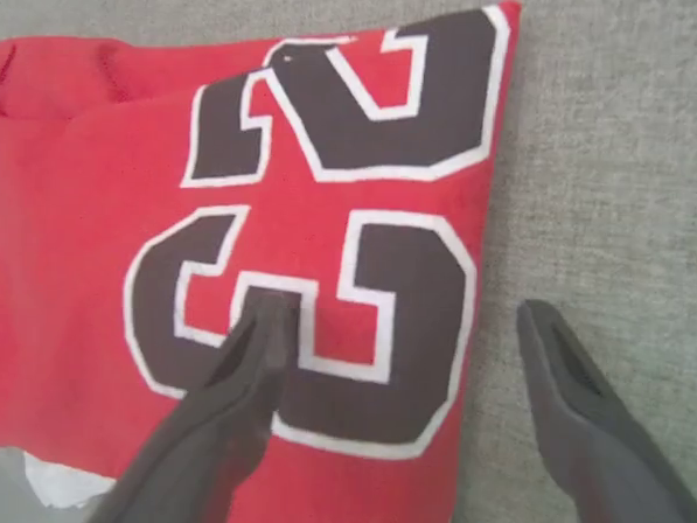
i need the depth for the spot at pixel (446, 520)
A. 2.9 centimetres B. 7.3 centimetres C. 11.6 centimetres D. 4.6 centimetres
C
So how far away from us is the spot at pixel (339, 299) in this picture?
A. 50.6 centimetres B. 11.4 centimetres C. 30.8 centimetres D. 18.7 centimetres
B
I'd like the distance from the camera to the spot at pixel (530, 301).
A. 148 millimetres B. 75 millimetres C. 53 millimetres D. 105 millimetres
D
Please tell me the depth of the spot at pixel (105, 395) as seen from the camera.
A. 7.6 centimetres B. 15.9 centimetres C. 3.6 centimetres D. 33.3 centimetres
B
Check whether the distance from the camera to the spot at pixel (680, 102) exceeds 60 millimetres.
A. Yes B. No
A
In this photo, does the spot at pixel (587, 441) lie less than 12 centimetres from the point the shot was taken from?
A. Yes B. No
A
